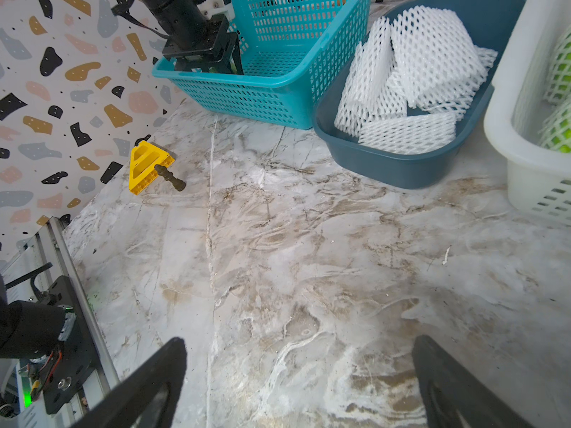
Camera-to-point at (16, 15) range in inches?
17.5 in

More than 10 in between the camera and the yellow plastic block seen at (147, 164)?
Yes

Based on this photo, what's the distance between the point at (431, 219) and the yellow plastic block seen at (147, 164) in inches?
20.3 in

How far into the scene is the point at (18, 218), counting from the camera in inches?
21.3 in

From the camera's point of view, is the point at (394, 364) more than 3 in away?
Yes

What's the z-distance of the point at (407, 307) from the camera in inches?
8.2 in

